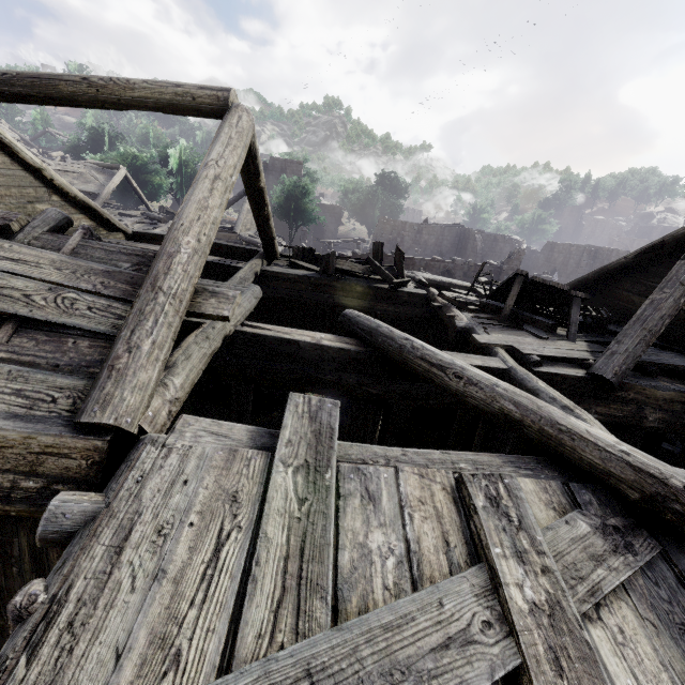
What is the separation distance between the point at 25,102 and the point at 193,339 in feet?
17.0

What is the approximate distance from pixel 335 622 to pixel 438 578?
2.33 feet

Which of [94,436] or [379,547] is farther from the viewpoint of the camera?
[94,436]

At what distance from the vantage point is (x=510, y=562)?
222 cm

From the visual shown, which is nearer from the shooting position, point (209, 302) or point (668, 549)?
point (668, 549)

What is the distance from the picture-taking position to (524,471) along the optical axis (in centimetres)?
309

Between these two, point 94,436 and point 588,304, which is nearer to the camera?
point 94,436

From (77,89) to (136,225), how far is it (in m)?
18.7

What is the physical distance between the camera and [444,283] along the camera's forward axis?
1104 centimetres

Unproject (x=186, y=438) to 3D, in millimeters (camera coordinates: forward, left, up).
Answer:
(2770, 1259, -775)

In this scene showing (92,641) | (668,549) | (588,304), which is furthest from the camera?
(588,304)

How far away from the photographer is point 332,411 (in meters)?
3.08

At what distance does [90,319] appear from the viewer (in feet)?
10.9

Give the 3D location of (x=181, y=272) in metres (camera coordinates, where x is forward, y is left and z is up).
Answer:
(3.50, 1.65, 0.72)

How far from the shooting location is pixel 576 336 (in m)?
6.49

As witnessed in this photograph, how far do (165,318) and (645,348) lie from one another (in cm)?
681

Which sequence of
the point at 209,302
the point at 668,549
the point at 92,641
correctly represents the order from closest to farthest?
1. the point at 92,641
2. the point at 668,549
3. the point at 209,302

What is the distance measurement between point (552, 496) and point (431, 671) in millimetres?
1791

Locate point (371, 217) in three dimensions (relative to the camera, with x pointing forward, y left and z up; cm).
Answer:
(5472, -470, 1992)

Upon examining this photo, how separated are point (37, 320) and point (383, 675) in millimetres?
3919

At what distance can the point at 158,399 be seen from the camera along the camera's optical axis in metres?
3.11

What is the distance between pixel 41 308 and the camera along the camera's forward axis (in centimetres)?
326

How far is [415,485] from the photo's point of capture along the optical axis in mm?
2744
